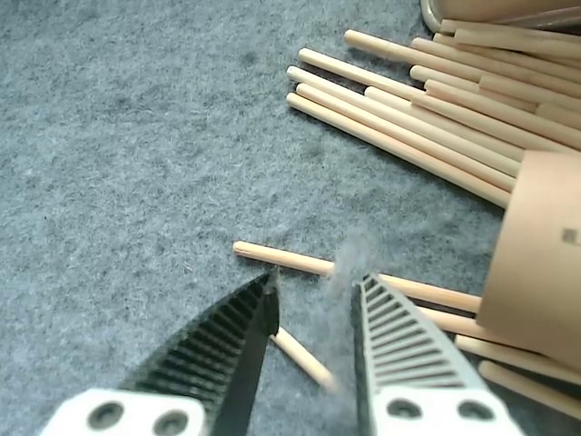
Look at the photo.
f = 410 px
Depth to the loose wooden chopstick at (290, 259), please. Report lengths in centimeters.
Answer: ~16.1 cm
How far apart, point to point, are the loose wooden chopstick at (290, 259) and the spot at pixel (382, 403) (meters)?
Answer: ~0.090 m
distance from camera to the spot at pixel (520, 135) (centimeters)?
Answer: ~15.0 cm
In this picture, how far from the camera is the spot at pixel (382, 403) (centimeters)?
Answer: ~7.4 cm
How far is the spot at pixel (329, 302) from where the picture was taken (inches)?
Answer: ~6.2 in
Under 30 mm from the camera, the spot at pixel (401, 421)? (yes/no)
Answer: no
